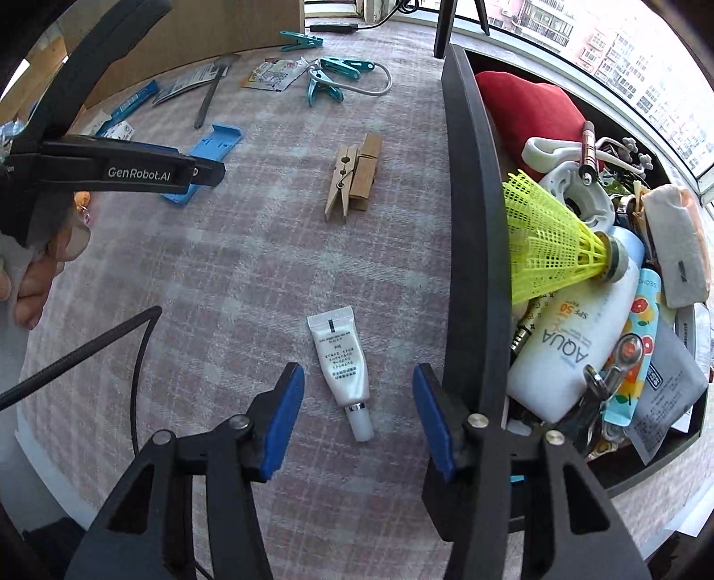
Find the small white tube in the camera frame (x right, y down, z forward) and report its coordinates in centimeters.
(-0.8, 3.1, 13.4)

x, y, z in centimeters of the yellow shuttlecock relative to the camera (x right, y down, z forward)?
(7.7, -1.9, 8.7)

